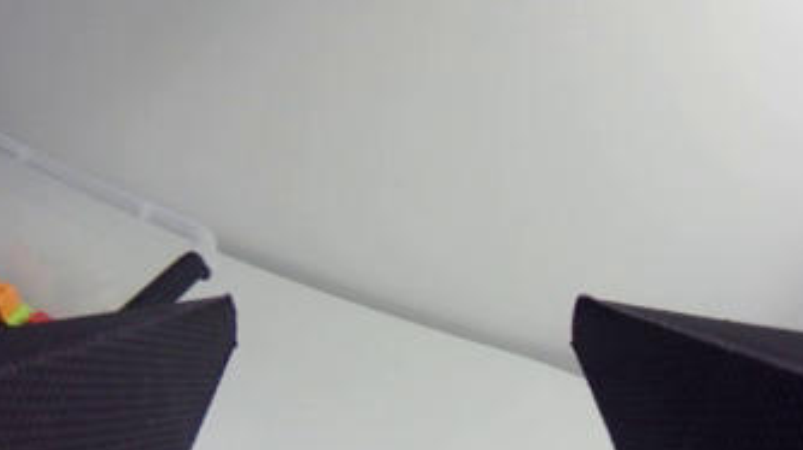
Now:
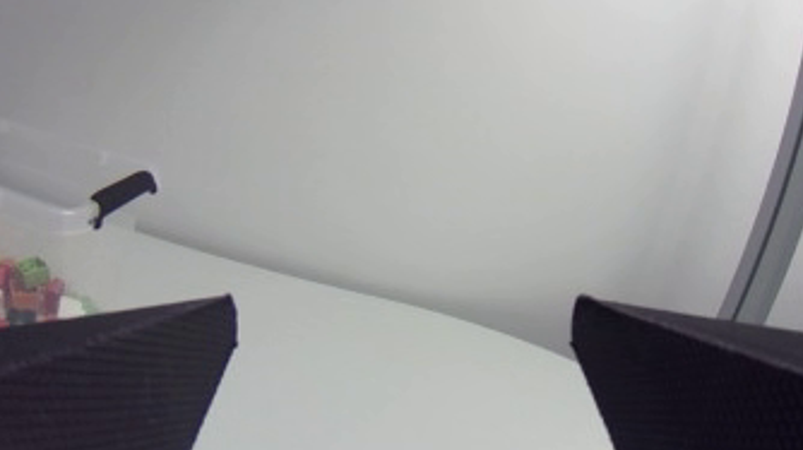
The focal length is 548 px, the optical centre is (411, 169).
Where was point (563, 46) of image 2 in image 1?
[754, 65]
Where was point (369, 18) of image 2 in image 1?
[513, 8]
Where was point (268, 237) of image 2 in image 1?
[369, 269]
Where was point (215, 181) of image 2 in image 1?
[307, 199]
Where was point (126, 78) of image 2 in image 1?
[198, 67]
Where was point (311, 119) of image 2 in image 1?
[432, 134]
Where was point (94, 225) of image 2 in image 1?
hidden
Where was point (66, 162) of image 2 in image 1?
[97, 212]
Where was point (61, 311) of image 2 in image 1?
hidden
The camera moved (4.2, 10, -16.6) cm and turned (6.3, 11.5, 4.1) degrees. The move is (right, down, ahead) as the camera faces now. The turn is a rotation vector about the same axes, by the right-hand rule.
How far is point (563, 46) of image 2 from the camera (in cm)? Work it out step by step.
Same point in image 1: (754, 65)
Lens distortion: too large to triangulate
Estimated depth ≈ 76.1 cm
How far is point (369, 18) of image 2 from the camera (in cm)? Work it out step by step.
Same point in image 1: (513, 8)
Lens distortion: small
Corrected for the turn = (513, 8) rotated by (-6.3, -11.5, -4.1) degrees = (392, 71)
Disparity in y = 71 - 18 = 53 px
Pixels from centre = 71 - 169 = -98 px
Depth = (focal length × move down - pixels from centre × move ahead) / disparity = (548 × 10 - (-98) × (-16.6)) / 53 = (5480 - 1626.8) / 53 = 3853.2 / 53 = 72.7 cm
